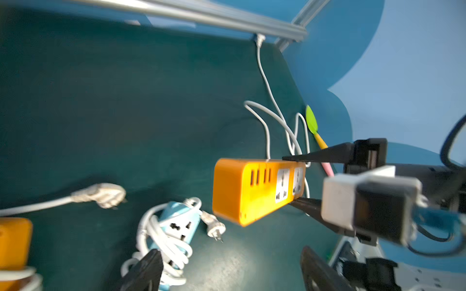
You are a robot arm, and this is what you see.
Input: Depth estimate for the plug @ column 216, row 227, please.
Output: 0.294m
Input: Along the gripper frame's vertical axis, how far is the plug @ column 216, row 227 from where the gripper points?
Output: down 0.151m
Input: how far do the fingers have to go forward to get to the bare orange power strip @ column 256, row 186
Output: 0.054m
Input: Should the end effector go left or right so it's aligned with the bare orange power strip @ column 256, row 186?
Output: right
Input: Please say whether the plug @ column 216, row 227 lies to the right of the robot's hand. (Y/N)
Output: N
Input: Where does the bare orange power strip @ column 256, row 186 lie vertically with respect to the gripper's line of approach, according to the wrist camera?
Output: up 0.002m
